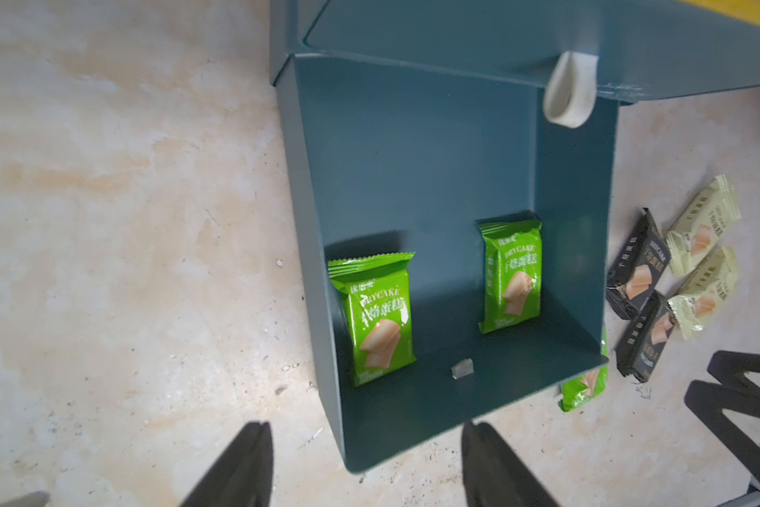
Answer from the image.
Operator: Lateral offset direction of the yellow packet at (712, 212) relative to the TCP: left or right?
Robot: right
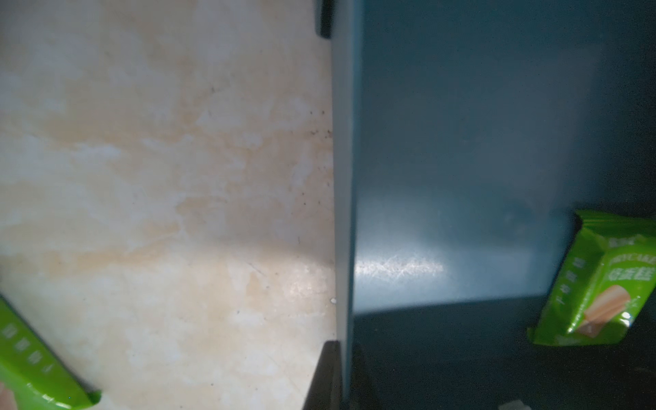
Operator: Lateral offset direction of the green cookie packet at (595, 271) relative to the TCP: left or right?
Robot: right
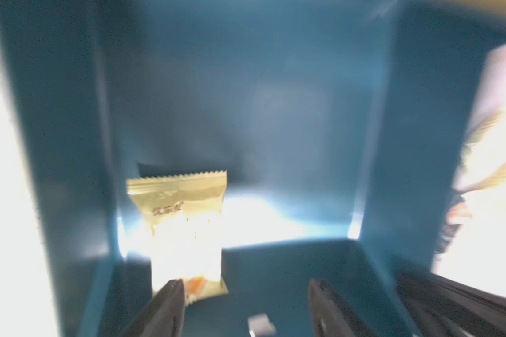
Operator: Lateral offset direction of the yellow packet at (177, 201) relative to the TCP: left or right?
Robot: left
